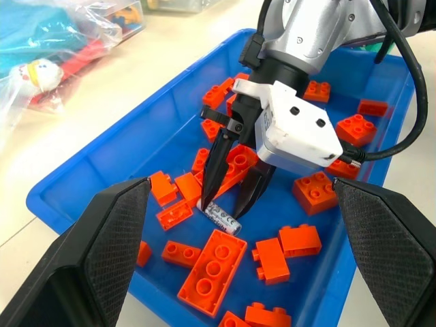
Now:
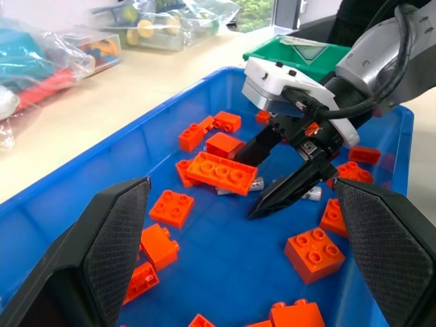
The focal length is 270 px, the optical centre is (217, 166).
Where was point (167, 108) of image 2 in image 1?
[192, 73]
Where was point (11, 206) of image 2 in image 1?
[81, 157]
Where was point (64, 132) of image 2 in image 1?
[103, 99]
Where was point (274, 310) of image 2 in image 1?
[280, 231]
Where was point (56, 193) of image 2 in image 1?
[110, 147]
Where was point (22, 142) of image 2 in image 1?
[70, 109]
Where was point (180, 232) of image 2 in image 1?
hidden
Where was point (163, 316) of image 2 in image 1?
[197, 237]
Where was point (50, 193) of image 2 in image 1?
[105, 148]
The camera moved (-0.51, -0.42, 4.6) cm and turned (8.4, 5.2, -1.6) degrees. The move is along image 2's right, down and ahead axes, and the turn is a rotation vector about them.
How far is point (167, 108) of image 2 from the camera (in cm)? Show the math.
In image 1: (192, 73)
Lens distortion: small
Without the rotation = (192, 73) rotated by (-8.4, -5.2, 1.6) degrees = (170, 114)
Shift in y = 114 − 108 = 6 px, too small to triangulate
Depth ≈ 27.5 cm
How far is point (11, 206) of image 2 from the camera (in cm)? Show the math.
In image 1: (81, 157)
Lens distortion: small
Without the rotation = (81, 157) rotated by (-8.4, -5.2, 1.6) degrees = (48, 193)
Shift in x = 48 − 11 = 37 px
Pixels from centre = 48 − 217 = -169 px
Depth = (focal length × move right − pixels from centre × move ahead) ÷ shift = (270 × (-0.51) − (-169) × 4.6) ÷ 37 = (-137.7 − (-777.4)) ÷ 37 = 639.7 ÷ 37 = 17.3 cm
